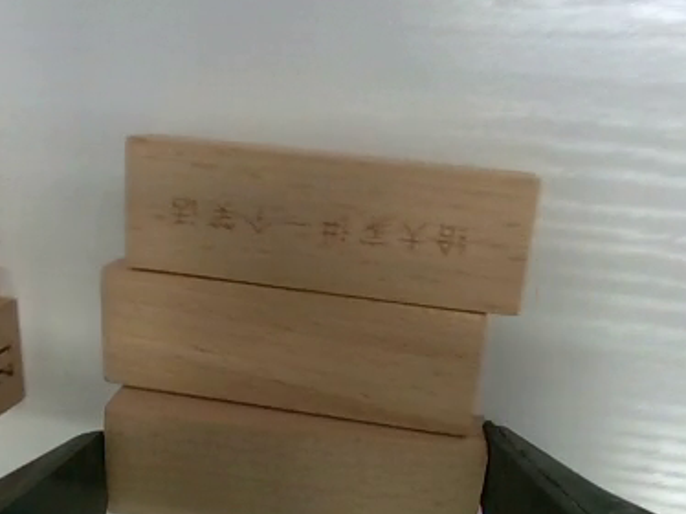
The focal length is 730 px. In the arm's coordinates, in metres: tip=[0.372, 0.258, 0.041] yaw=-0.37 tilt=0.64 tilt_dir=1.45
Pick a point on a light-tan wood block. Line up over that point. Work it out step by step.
Light-tan wood block: at (428, 235)
Spot straight below the gripper: (293, 445)
Offset right in the image ≈ 0.026 m
Offset up in the image ≈ 0.043 m
Image right, in the arm's axes = (cos(yaw), sin(yaw)) = (cos(-0.37), sin(-0.37)) = (0.932, -0.362)
Image up, in the arm's axes = (-sin(yaw), cos(yaw)) = (0.362, 0.932)
Move = offset right × image right + offset up × image up = 0.026 × (0.932, -0.362) + 0.043 × (0.362, 0.932) = (0.040, 0.031) m
New position = tip + move = (0.372, 0.258) + (0.040, 0.031) = (0.412, 0.289) m
Length of the move = √(0.040² + 0.031²) = 0.051 m
Lined up to begin with (within 0.02 m)? 0.051 ≥ 0.02, so no
